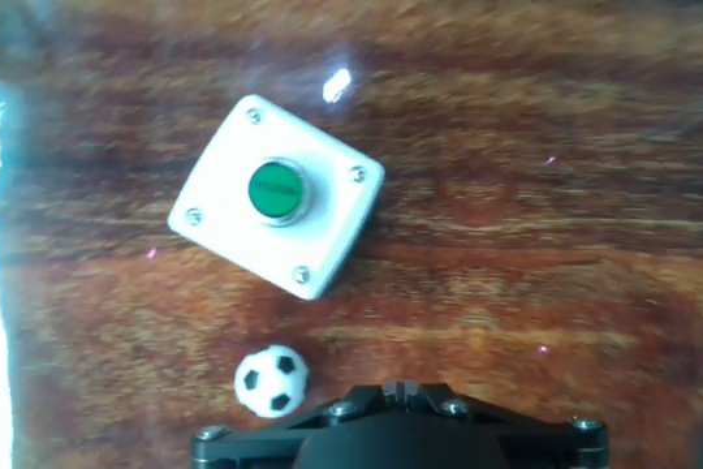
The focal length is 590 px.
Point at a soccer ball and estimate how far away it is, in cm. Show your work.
Pixel: (271, 381)
Edges: (234, 381), (306, 381)
Size in the image = 306 - 234 = 72 px
Real size ≈ 3.5 cm
Depth = focal length * real size / size in the image = 590 * 3.5 / 72 = 28.7 cm
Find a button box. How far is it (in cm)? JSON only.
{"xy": [276, 196], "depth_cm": 24.8}
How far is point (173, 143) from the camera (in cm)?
33.0
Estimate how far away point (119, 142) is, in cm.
32.7
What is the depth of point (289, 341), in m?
0.325
